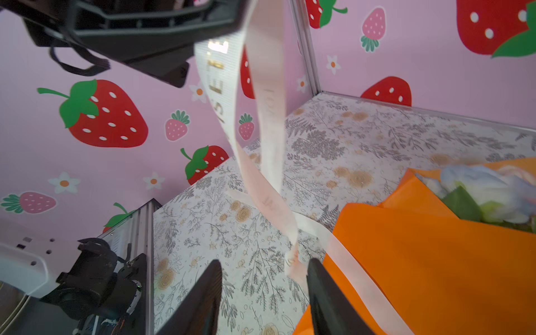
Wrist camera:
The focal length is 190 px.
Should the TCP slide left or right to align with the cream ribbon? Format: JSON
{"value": "left"}
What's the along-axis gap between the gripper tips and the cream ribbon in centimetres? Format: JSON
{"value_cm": 3.9}
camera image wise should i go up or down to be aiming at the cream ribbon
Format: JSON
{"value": "up"}
